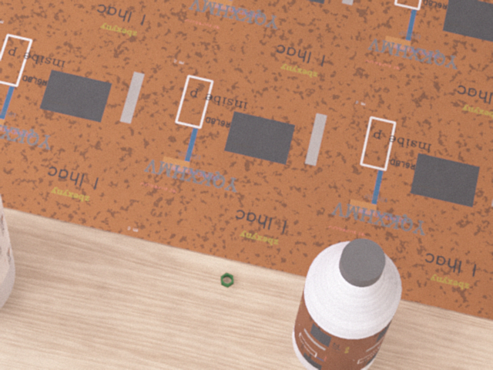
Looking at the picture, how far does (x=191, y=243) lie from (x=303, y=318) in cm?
88.9

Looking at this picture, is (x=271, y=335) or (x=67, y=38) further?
(x=67, y=38)

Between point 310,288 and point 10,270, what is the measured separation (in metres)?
0.235

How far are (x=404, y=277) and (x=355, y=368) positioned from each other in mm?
852

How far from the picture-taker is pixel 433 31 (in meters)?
2.168

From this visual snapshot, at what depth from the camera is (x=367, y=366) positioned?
3.932ft

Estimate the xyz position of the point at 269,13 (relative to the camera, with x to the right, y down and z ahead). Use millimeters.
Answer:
(31, -231, 2165)

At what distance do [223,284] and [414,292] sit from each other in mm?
826

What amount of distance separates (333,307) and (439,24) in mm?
1143

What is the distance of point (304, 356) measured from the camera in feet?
3.896

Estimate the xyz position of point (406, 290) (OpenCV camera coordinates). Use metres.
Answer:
(0.201, 0.132, 2.015)

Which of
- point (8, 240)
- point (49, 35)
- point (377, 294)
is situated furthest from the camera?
point (49, 35)

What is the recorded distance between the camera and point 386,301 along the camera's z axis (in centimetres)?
109.2

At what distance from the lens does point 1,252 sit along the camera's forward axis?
3.734 ft

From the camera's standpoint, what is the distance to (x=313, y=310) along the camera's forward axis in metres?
1.104

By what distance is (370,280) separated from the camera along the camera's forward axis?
1059 millimetres

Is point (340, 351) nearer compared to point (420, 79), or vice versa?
point (340, 351)

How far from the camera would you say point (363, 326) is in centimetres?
109.4

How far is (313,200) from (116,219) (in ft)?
0.832

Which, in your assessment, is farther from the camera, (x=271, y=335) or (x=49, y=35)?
(x=49, y=35)

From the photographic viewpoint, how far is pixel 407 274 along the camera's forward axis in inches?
79.70

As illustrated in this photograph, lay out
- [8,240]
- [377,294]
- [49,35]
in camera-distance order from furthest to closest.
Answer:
[49,35]
[8,240]
[377,294]

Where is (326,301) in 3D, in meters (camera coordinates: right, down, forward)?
(0.055, 0.079, 1.090)
